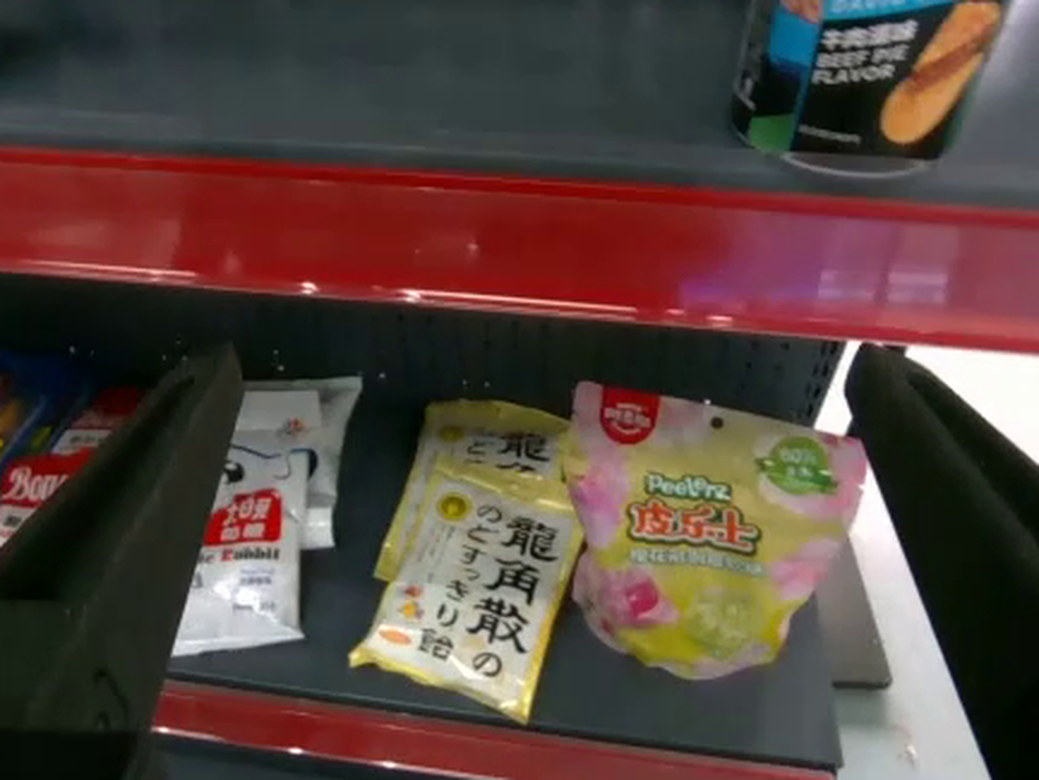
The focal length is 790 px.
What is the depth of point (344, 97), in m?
0.264
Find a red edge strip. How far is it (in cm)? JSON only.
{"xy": [490, 754], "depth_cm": 55.3}
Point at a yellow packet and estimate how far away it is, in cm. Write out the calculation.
Location: (459, 637)
Edges: (407, 559), (558, 608)
Span in the image = √((558 − 407)² + (608 − 559)²) = 159 px
Physical span ≈ 11.9 cm
Distance = focal length × physical span ÷ span in the image = 790 × 11.9 ÷ 159 = 59.1 cm
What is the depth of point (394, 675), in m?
0.567
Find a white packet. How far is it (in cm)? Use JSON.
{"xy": [334, 387], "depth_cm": 72.7}
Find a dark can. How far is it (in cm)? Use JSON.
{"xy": [869, 37], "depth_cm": 19.3}
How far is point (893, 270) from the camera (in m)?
0.220
